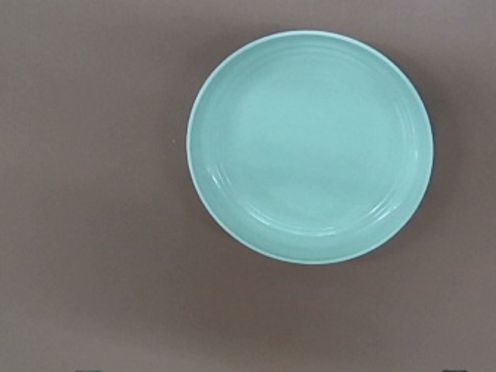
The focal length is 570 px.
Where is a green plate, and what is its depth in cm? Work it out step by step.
Pixel: (310, 139)
Opposite edges: (188, 147), (431, 147)
Apparent size = 431 - 188 = 243 px
Physical size: about 19.5 cm
Depth = focal length * physical size / apparent size = 570 * 19.5 / 243 = 45.7 cm
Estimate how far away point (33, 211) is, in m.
0.52
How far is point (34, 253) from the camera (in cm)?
53.4
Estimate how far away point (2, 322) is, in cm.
56.4
